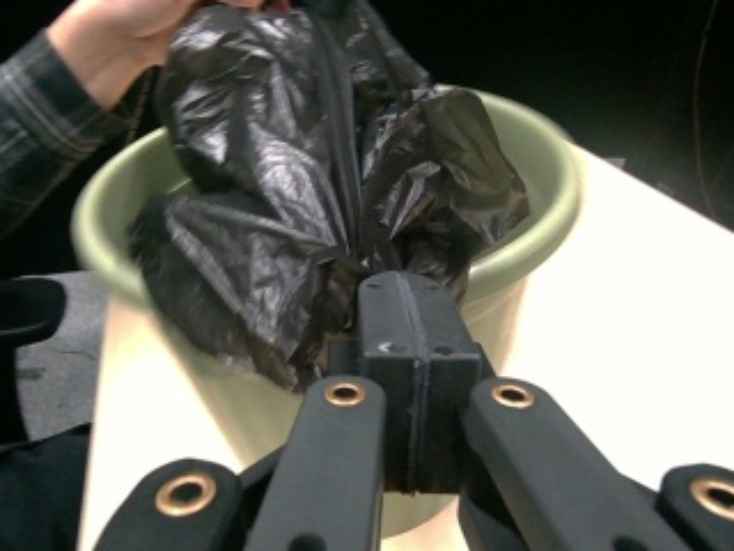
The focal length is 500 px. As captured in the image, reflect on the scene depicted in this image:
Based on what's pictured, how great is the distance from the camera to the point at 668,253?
18.78 inches

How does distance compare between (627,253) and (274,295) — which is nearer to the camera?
(274,295)

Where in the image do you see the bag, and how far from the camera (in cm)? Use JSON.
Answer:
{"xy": [299, 196], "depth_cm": 15.3}

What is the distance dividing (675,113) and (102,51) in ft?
5.339

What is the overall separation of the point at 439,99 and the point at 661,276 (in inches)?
14.78

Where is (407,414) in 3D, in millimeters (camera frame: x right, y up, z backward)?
(6, -22, -79)

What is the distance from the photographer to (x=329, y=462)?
0.186 feet

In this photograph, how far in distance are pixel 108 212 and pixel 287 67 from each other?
105mm

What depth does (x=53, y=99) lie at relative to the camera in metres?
0.347

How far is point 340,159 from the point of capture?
161 mm

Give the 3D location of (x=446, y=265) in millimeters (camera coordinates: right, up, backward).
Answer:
(25, 3, -158)

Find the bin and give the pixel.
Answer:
(528, 207)

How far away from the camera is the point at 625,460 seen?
12.41 inches

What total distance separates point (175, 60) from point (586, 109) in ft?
5.350

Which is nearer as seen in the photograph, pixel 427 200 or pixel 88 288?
pixel 427 200

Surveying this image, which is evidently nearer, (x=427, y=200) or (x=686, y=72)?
(x=427, y=200)

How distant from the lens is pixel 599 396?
0.353 meters

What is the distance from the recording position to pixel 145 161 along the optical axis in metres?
0.254

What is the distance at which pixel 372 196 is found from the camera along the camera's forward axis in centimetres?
15.3
